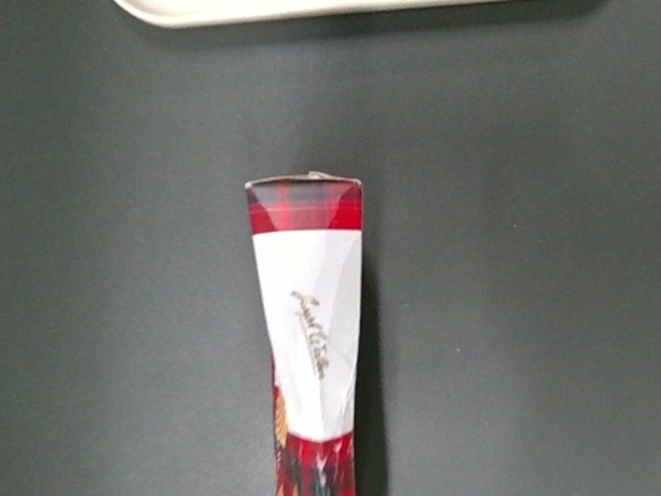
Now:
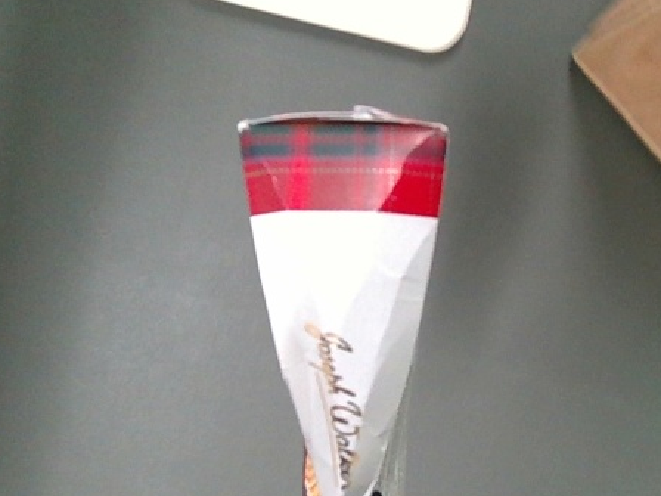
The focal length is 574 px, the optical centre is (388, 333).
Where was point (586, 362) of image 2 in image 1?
out of view
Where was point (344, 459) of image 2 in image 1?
moved
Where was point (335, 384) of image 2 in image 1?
moved
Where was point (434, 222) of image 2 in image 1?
moved
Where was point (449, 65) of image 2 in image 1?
[618, 3]
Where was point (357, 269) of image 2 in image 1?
moved
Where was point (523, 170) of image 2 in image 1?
out of view
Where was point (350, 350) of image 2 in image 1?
moved
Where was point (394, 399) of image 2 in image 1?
moved
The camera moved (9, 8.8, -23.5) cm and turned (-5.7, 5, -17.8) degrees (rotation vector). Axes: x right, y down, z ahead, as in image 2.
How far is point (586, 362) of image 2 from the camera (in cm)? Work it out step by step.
Match in image 1: out of view, so can't triangulate
Depth by eye: about 62.0 cm
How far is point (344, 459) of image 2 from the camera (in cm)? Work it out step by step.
Match in image 1: it moved, so can't triangulate
Depth by eye: about 12.1 cm
